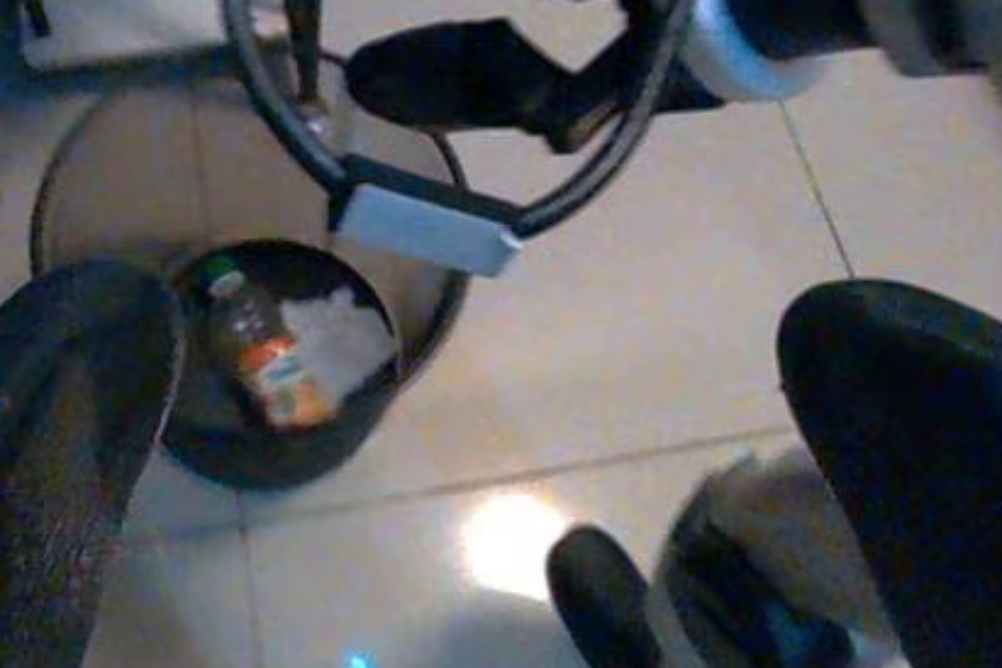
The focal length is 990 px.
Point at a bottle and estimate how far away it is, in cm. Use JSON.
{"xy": [252, 337], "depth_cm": 71.4}
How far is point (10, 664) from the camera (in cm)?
6.9
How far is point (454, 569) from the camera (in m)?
0.71
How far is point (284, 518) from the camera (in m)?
0.71
